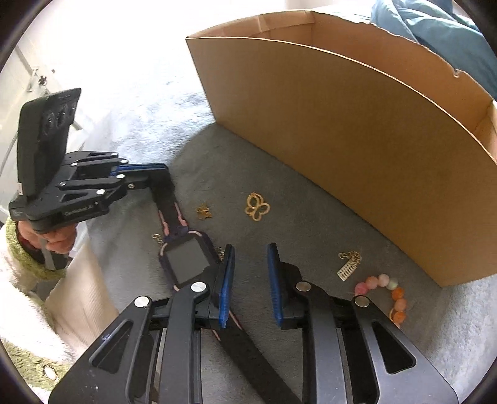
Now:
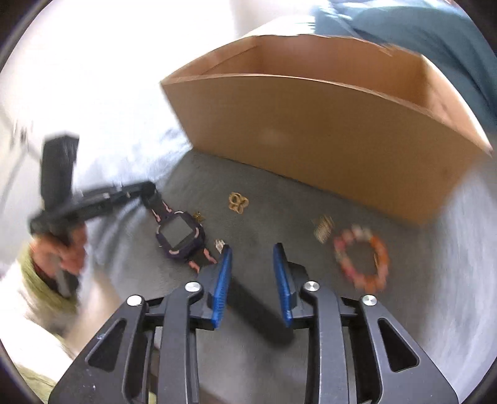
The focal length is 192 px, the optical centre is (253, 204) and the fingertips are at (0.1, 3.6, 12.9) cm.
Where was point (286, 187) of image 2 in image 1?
[315, 200]
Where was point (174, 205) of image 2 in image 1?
[180, 190]
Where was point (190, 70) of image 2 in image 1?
[227, 31]
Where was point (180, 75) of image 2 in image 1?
[213, 34]
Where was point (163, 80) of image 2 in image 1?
[191, 35]
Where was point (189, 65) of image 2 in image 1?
[227, 25]
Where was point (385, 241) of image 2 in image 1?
[407, 297]
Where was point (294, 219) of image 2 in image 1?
[319, 245]
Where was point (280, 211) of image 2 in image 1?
[303, 230]
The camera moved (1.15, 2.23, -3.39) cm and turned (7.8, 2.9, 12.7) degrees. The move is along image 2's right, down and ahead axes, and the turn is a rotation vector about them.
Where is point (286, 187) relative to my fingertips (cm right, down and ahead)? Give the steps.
Same point in image 1: (315, 200)
Lens distortion: small
With the camera's turn undone = (315, 200) rotated by (-7.8, -2.9, -12.7) degrees = (305, 214)
Shift in y = 214 - 187 = 27 px
Pixels from centre = 214 - 204 = 10 px
Depth = (focal length * move down - pixels from centre * move ahead) / shift = (192 * 2.23 - 10 * (-3.39)) / 27 = (428.16 - (-33.9)) / 27 = 462.06 / 27 = 17.1 cm
Right of the camera = (x - centre x) * depth / focal length = (286 - 253) * 17.1 / 192 = 2.9 cm
Down from the camera = (y - centre y) * depth / focal length = (187 - 204) * 17.1 / 192 = -1.5 cm
Offset = (right, down, depth) - fingertips = (2.9, -1.5, 17.1) - (0.1, 3.6, 12.9) = (2.8, -5.1, 4.2) cm
Would the fingertips close on that exact spot? no
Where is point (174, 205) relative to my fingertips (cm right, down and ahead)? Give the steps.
Same point in image 1: (180, 190)
Lens distortion: small
With the camera's turn undone = (180, 190) rotated by (-7.8, -2.9, -12.7) degrees = (170, 234)
Shift in y = 234 - 205 = 29 px
Pixels from centre = 234 - 204 = 30 px
Depth = (focal length * move down - pixels from centre * move ahead) / shift = (192 * 2.23 - 30 * (-3.39)) / 29 = (428.16 - (-101.7)) / 29 = 529.86 / 29 = 18.3 cm
Right of the camera ~ -8.1 cm
Down from the camera ~ 0.1 cm
Offset = (right, down, depth) - fingertips = (-8.1, 0.1, 18.3) - (0.1, 3.6, 12.9) = (-8.2, -3.5, 5.4) cm
Would the fingertips close on that exact spot? no
